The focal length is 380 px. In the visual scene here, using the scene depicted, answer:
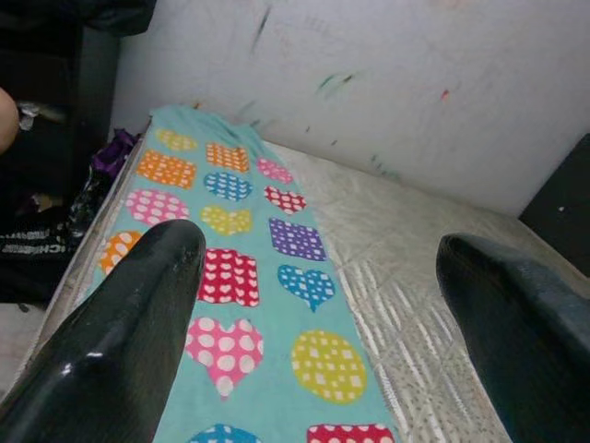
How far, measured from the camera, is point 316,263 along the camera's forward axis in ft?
2.712

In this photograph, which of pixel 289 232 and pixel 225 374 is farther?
pixel 289 232

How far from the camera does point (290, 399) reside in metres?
0.525

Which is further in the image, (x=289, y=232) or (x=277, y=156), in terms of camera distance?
(x=277, y=156)

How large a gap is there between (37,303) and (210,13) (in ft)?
3.130

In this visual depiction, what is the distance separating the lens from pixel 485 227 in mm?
1503

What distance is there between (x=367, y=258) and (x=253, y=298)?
372 mm

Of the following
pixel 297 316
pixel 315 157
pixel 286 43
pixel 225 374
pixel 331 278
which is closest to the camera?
pixel 225 374

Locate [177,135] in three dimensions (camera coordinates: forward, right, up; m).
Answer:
(1.056, -0.340, 0.239)

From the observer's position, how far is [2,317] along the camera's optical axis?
2.898ft

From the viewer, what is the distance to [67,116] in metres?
0.917

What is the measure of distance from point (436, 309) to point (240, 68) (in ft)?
3.151

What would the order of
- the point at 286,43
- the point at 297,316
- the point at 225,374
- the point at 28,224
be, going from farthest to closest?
the point at 286,43
the point at 28,224
the point at 297,316
the point at 225,374

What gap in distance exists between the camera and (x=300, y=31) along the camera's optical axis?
122.2 centimetres

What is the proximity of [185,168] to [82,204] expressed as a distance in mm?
262

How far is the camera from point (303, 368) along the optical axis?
0.577m

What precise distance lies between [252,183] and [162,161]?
23.4cm

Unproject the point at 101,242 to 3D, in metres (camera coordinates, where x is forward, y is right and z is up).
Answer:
(0.620, -0.326, -0.038)

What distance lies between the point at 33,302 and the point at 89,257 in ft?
1.645

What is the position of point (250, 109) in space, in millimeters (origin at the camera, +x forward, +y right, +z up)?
(1324, -168, 392)

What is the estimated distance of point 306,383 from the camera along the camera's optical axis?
21.91 inches

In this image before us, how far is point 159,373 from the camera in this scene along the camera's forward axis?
0.241 feet

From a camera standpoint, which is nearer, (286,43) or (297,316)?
(297,316)
